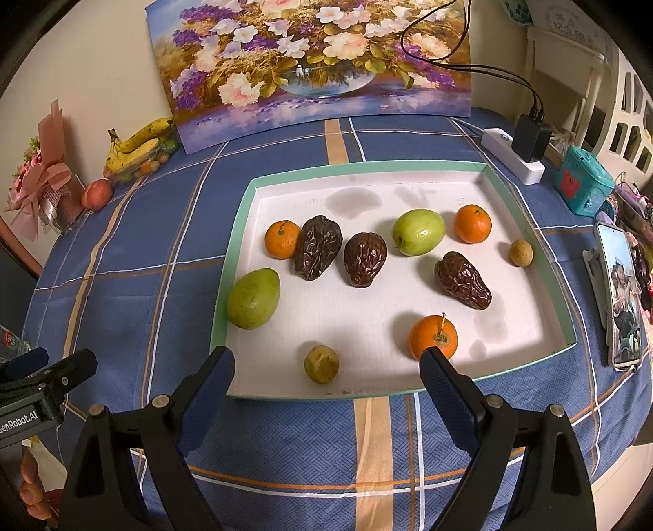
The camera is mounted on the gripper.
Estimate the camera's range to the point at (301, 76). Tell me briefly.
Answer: Somewhere near 12.8 inches.
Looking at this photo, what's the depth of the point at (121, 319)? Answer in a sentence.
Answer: Its depth is about 9.0 inches.
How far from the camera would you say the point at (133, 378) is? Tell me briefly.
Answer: About 7.4 inches.
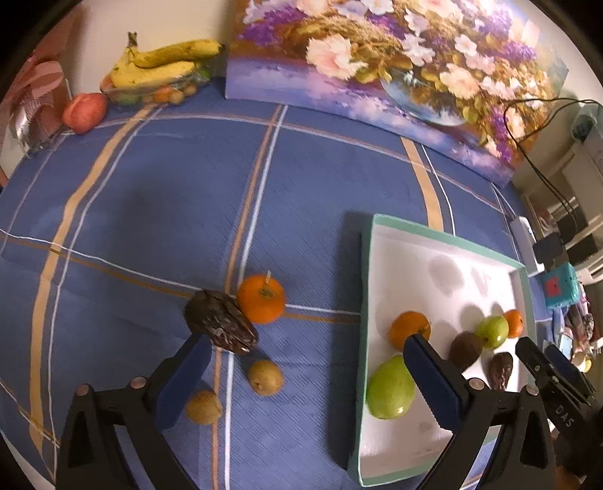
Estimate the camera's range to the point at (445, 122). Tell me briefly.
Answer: Somewhere near 11.0 inches.
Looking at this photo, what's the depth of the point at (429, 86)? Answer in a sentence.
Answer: Its depth is about 9.3 inches.
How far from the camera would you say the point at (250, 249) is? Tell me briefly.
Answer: About 7.6 inches.
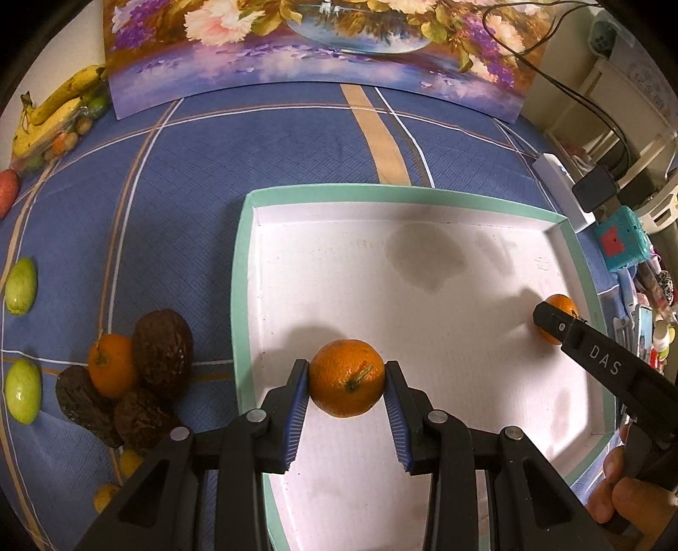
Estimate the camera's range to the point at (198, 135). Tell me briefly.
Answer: Somewhere near 6.7 inches.
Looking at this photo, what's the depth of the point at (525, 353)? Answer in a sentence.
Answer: Its depth is about 6.1 inches.
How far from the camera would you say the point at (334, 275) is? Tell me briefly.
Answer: About 5.8 inches.
